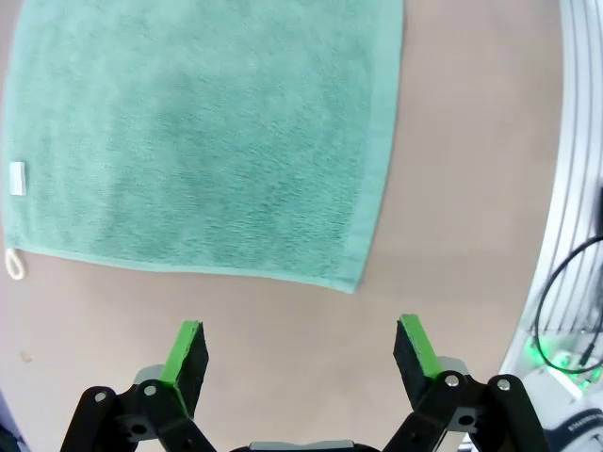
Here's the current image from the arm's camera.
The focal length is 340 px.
Q1. How far is the towel at (198, 132) away from the spot at pixel (518, 21) in cm? Roughly is fine.
A1. 26 cm.

Q2. Determine whether the towel at (198, 132) is positioned at a distance of less than 40 cm from the camera.
A2. Yes.

Q3. What distance separates the spot at pixel (527, 347) from the camera in cm? Roughly is fine.
A3. 40 cm.

Q4. Estimate the extra distance from the camera to the spot at pixel (57, 225) compared with the spot at pixel (518, 21). Give it in cm. Roughly is fine.
A4. 6 cm.

